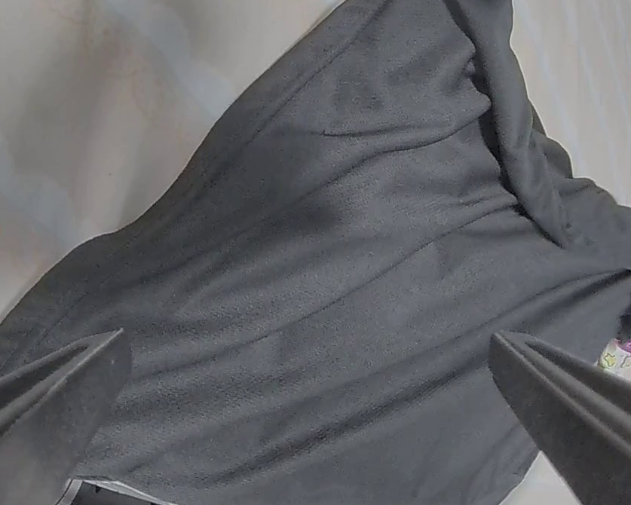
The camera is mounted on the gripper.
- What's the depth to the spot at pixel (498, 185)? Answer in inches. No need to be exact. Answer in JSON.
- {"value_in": 10}
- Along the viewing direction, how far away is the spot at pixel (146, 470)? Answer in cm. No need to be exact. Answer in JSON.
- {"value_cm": 16}
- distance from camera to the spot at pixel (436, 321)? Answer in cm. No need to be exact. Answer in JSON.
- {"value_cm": 24}
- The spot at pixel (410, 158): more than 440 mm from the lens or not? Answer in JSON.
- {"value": false}
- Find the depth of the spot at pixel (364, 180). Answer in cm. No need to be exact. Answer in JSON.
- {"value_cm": 18}
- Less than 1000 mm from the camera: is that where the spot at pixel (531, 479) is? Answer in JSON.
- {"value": true}
